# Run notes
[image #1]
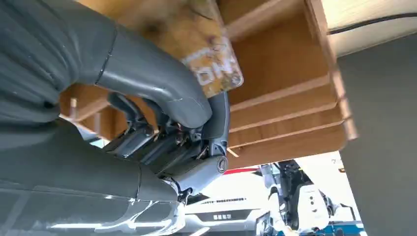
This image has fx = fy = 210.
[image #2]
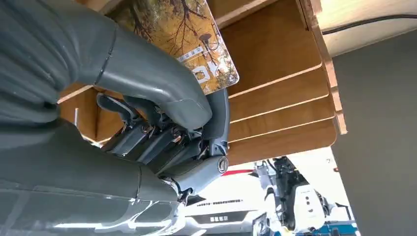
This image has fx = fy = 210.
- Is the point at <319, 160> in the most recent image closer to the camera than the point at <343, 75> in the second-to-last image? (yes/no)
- no
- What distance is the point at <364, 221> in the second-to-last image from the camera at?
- 19.9 cm
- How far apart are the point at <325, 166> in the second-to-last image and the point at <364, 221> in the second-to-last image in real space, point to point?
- 75.1 cm
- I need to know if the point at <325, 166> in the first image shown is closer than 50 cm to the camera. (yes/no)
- no
